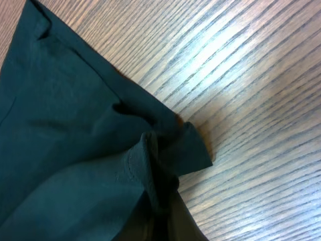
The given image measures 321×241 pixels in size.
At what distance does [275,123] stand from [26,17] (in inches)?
11.49

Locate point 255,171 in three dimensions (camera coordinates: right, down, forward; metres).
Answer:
(0.089, 0.048, 0.202)

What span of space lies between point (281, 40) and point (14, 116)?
330mm

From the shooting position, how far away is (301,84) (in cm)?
17.4

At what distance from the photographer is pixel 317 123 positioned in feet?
0.577

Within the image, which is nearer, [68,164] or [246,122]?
[246,122]

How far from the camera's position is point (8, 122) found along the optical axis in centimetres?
30.6

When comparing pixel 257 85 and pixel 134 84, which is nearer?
pixel 257 85

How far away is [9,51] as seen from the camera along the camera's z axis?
271 mm

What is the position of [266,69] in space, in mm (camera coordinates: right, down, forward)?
(88, -43, 180)

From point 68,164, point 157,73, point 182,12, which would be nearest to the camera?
point 182,12

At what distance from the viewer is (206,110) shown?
20.6 cm

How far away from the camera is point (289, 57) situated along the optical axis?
173mm

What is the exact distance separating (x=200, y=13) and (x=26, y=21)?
203 millimetres

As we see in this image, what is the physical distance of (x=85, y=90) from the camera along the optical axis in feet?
0.796

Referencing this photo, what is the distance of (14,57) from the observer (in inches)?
10.63

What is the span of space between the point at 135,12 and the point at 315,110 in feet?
0.596
